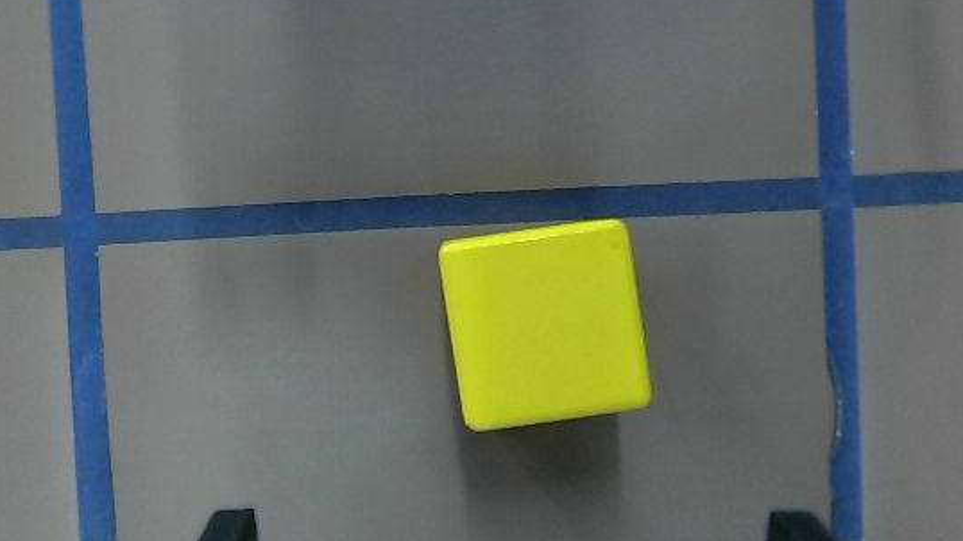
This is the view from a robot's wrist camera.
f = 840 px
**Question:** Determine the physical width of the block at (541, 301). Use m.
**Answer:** I'd put it at 0.050m.

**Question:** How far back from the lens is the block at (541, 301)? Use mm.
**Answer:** Close to 219mm.

